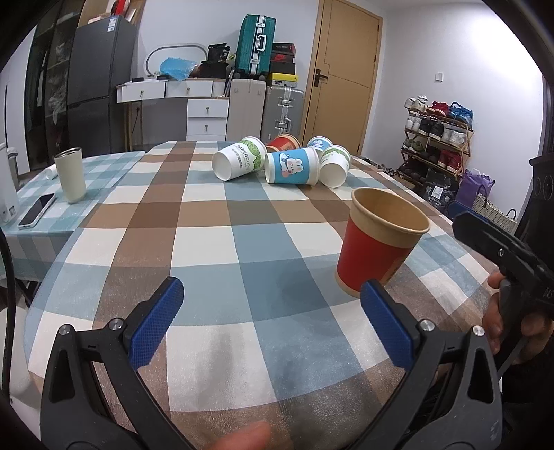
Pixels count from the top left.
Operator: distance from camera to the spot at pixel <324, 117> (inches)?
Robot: 93.0 inches
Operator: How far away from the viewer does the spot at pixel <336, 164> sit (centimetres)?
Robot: 38.2 centimetres
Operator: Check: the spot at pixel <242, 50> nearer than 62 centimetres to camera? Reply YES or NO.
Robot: NO
